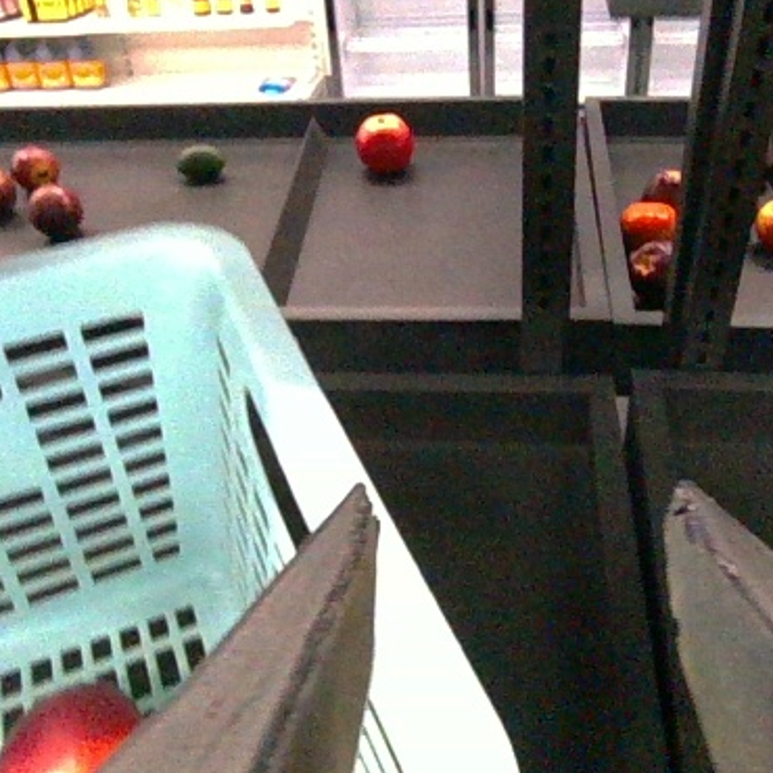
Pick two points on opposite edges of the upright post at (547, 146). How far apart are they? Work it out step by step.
Actual size ≈ 4.3 cm
Endpoints: (524, 146), (574, 147)
Apparent size = √((574 - 524)² + (147 - 146)²) = 50 px
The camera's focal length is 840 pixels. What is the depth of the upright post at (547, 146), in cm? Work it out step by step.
Depth = focal length × actual size / apparent size = 840 × 4.3 / 50 = 72.2 cm
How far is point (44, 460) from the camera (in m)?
0.367
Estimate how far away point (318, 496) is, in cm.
24.4
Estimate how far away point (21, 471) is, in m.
0.365
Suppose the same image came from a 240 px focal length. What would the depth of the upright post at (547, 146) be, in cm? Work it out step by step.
Depth = focal length × actual size / apparent size = 240 × 4.3 / 50 = 20.6 cm
